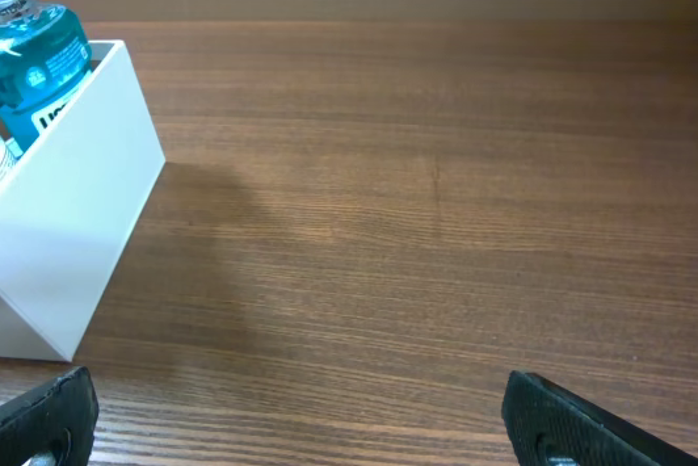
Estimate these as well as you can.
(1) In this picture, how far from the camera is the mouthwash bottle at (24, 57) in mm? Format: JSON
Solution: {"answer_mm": 219}
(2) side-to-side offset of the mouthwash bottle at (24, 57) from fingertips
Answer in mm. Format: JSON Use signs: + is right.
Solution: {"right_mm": -150}
